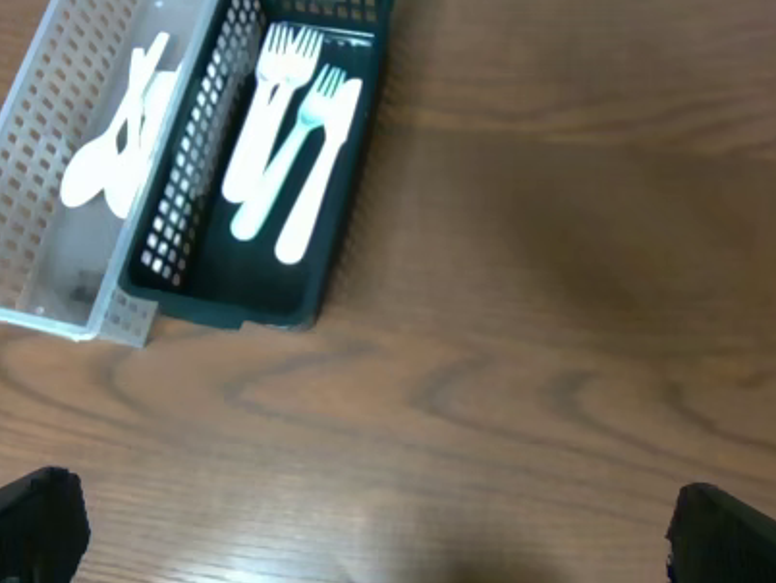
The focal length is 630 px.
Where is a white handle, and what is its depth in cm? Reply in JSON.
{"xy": [251, 217], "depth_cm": 48.4}
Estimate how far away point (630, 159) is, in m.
0.483
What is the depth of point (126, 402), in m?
0.459
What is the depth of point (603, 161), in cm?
48.4
